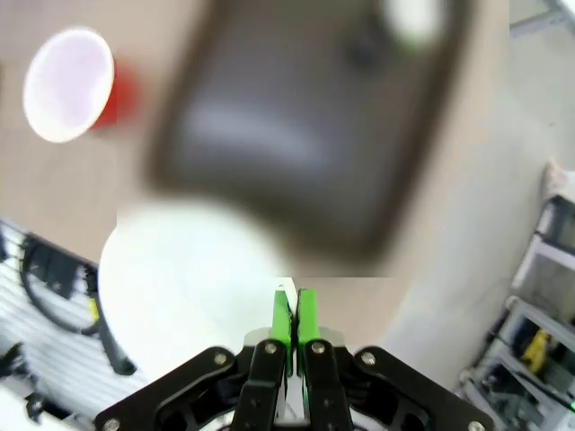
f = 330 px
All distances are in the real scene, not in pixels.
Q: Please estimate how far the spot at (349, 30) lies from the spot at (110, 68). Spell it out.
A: two hundred fifty-four millimetres
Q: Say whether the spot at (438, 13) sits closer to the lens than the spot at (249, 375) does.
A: no
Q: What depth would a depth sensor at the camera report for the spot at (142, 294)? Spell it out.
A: one hundred eighty millimetres
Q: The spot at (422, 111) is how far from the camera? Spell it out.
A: three hundred forty-nine millimetres
